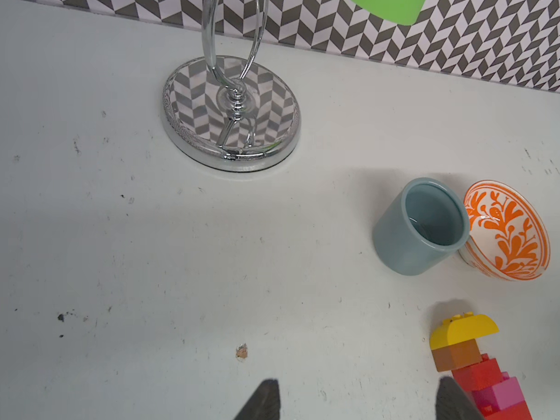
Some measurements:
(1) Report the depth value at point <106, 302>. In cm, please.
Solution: 27.3
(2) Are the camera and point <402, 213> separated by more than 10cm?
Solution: Yes.
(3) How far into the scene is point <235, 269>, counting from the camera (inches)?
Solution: 11.7
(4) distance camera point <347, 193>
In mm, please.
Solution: 354
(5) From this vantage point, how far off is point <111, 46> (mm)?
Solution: 395
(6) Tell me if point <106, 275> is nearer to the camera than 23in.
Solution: Yes.
